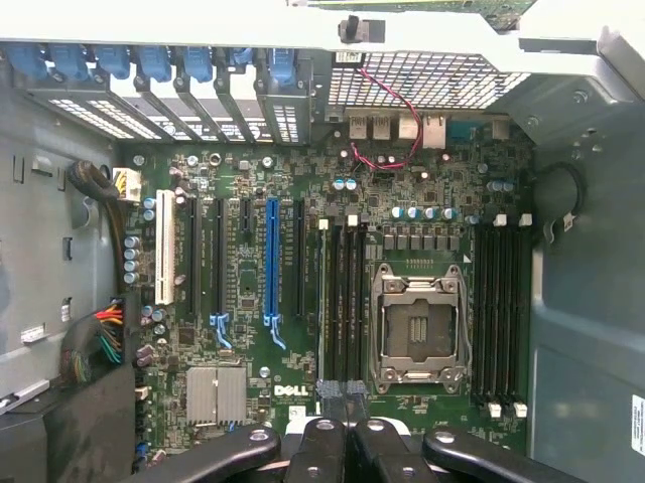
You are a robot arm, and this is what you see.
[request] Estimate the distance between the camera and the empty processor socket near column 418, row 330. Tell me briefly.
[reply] It's 0.317 metres away.
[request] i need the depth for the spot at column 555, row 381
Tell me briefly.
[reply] I'd say 0.290 metres.
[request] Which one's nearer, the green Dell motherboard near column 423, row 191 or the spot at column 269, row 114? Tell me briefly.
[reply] The spot at column 269, row 114.
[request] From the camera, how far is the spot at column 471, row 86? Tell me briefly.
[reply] Approximately 0.240 metres.
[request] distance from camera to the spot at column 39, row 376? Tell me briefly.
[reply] Its depth is about 0.226 metres.
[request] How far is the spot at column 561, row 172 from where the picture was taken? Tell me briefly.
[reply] Its depth is about 0.283 metres.
